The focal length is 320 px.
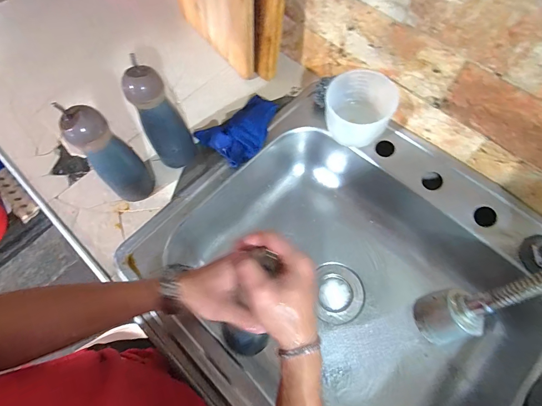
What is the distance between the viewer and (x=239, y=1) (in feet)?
1.867

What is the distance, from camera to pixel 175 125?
61.5 cm

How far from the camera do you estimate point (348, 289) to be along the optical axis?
2.098 ft

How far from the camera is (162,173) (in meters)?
0.607

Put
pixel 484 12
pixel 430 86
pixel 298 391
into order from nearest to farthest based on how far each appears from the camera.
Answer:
pixel 298 391 < pixel 484 12 < pixel 430 86

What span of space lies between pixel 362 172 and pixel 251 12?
1.270 feet

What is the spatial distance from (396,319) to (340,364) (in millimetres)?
135

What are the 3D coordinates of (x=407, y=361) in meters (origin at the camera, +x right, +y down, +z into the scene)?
(0.244, 0.282, 0.566)

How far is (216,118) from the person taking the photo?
65.7cm

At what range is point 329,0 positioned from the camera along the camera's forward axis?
0.547m

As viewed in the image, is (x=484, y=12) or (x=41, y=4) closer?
(x=484, y=12)

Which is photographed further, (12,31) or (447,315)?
(12,31)

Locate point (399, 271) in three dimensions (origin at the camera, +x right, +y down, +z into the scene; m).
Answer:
(0.258, 0.138, 0.640)

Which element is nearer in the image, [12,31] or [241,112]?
[241,112]

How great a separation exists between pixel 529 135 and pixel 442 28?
19.6 centimetres

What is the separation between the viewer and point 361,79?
0.592 meters

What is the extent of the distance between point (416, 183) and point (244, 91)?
0.397 m

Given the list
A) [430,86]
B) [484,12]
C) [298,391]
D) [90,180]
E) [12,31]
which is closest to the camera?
[298,391]

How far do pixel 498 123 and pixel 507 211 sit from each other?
0.156 meters

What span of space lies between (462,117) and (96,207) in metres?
0.648

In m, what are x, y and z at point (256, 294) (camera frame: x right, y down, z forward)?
(-0.015, 0.095, 0.327)

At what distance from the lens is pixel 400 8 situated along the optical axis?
18.25 inches

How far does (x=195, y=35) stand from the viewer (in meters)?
0.752
